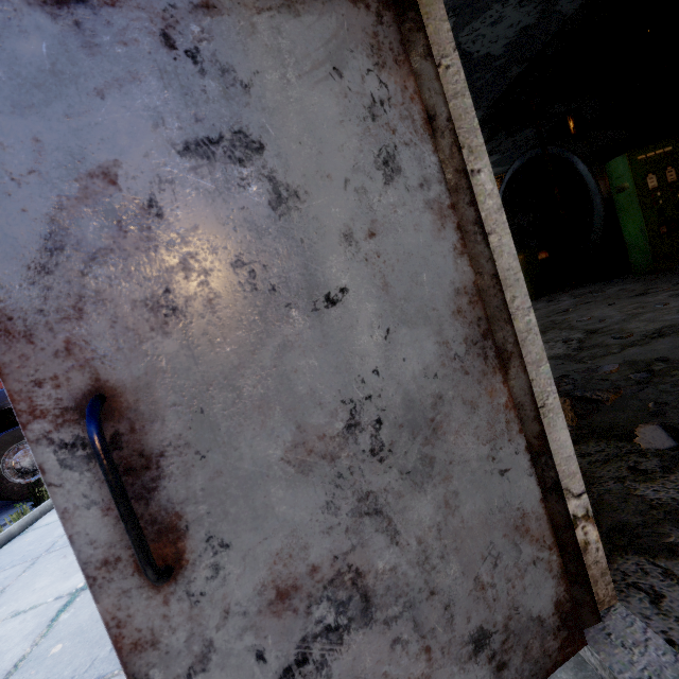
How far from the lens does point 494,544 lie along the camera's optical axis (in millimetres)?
1021

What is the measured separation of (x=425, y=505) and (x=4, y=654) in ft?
10.3

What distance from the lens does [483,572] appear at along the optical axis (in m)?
1.01

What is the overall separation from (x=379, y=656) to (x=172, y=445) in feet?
2.58

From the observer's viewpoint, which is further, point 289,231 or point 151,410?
point 289,231

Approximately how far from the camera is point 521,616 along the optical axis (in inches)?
41.1

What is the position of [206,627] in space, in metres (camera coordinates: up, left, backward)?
(-0.67, 0.31, -0.78)

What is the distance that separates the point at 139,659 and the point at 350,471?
60 cm

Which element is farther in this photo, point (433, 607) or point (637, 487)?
point (637, 487)

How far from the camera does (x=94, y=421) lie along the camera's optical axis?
2.17 feet

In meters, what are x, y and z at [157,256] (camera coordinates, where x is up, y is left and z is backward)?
(0.19, 0.41, -0.77)

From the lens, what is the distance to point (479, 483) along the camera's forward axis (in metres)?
1.01

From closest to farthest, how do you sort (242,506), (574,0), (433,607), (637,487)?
(242,506)
(433,607)
(637,487)
(574,0)

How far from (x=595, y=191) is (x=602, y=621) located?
29.1 ft

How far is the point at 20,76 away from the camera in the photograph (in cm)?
71

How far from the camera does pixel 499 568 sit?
1023 millimetres

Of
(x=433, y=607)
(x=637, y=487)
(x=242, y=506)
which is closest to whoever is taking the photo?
(x=242, y=506)

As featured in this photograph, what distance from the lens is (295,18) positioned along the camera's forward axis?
2.89 feet

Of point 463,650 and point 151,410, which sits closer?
point 151,410

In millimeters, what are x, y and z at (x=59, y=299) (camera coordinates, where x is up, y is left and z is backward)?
(84, 590, -717)

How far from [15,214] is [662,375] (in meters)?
3.85

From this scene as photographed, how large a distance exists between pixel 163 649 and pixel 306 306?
844 mm

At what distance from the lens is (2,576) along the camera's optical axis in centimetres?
335
